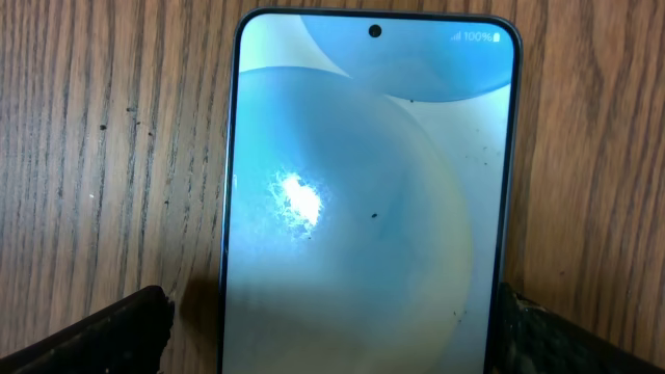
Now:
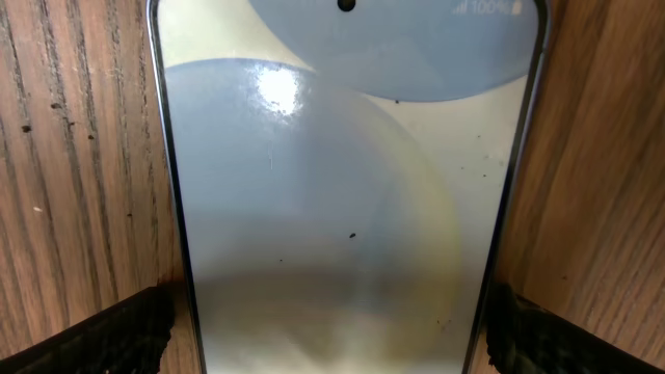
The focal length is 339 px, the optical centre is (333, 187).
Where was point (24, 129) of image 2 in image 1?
[101, 127]
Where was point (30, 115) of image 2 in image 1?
[109, 117]
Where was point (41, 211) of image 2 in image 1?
[94, 197]
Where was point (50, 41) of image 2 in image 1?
[138, 63]
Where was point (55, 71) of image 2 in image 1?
[136, 83]
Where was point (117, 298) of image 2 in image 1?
[139, 287]
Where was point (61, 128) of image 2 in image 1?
[129, 127]
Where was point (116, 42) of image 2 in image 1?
[185, 63]
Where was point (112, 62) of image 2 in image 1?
[179, 78]
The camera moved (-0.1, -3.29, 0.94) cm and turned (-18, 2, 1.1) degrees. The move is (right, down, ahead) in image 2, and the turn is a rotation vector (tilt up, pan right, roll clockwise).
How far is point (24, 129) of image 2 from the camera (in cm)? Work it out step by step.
Match in image 1: (101, 127)
Lens distortion: small
Without the rotation = (101, 127) rotated by (18, -2, -1.1) degrees = (52, 9)
Disparity in y = 9 − 129 = -120 px
Pixels from centre = 9 − 187 = -178 px
Depth = (focal length × move down − pixels from centre × move ahead) ÷ disparity = (339 × (-3.29) − (-178) × 0.94) ÷ (-120) = (-1115.31 − (-167.32)) ÷ (-120) = -947.99 ÷ (-120) = 7.9 cm
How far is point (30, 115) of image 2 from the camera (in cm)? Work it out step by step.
Match in image 1: (109, 117)
Lens distortion: small
Without the rotation = (109, 117) rotated by (18, -2, -1.1) degrees = (59, -4)
Disparity in y = -4 − 115 = -119 px
Pixels from centre = -4 − 187 = -191 px
Depth = (focal length × move down − pixels from centre × move ahead) ÷ disparity = (339 × (-3.29) − (-191) × 0.94) ÷ (-119) = (-1115.31 − (-179.54)) ÷ (-119) = -935.77 ÷ (-119) = 7.9 cm
